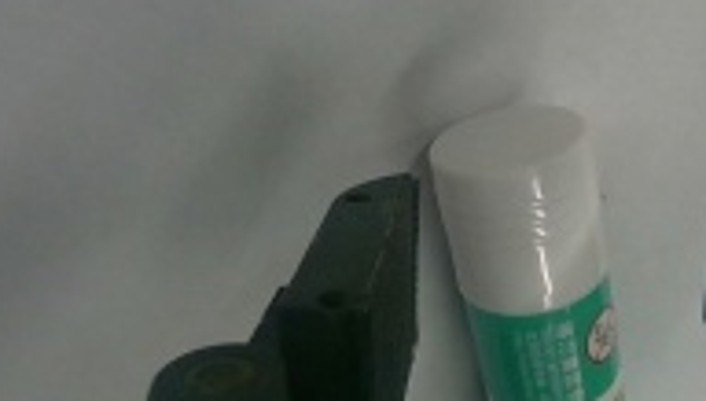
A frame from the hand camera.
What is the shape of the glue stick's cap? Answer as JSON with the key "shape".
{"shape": "cylinder"}
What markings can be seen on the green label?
The green label has pale printed writing and a round emblem on it.
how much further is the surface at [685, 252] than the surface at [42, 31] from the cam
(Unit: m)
~0.040 metres.
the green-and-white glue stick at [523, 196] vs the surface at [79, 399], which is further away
The surface at [79, 399].
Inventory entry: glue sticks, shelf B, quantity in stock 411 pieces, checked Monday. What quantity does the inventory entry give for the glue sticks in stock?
The entry lists 411 pieces in stock.
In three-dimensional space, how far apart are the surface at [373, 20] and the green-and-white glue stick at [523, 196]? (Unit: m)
~0.036 metres.
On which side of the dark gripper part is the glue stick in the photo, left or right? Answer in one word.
Right
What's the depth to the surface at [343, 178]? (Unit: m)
~0.135 metres.
